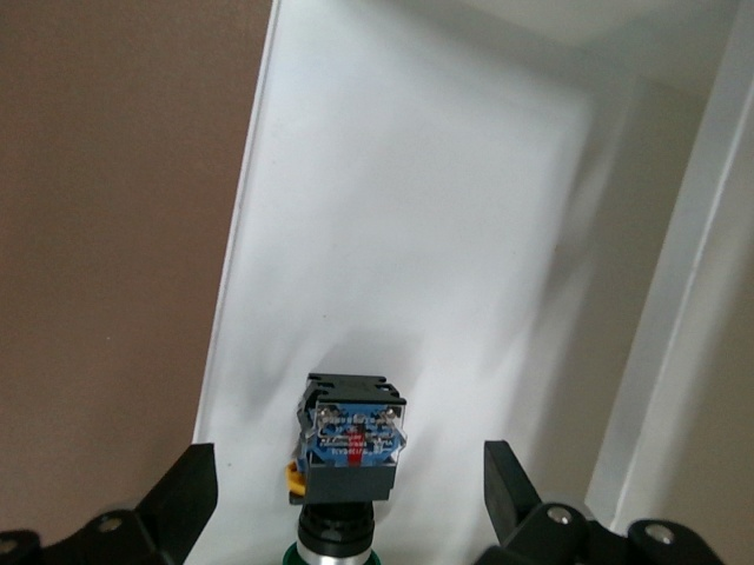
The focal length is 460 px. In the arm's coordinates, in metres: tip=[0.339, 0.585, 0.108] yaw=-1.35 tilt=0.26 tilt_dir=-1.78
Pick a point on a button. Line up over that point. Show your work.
Button: at (346, 471)
Where the gripper would land: (346, 441)
Error right in the image ~ -0.001 m
Error up in the image ~ -0.012 m
Image right, in the arm's axes = (cos(yaw), sin(yaw)) = (cos(-1.35), sin(-1.35)) = (0.219, -0.976)
Image up, in the arm's axes = (-sin(yaw), cos(yaw)) = (0.976, 0.219)
Move = error right * image right + error up * image up = -0.001 * (0.219, -0.976) + (-0.012) * (0.976, 0.219) = (-0.012, -0.002) m
New position = tip + move = (0.339, 0.585) + (-0.012, -0.002) = (0.327, 0.583) m
Length of the move = sqrt((-0.012)**2 + (-0.002)**2) = 0.012 m
Lined up already (within 0.02 m)? 0.012 < 0.02, so yes
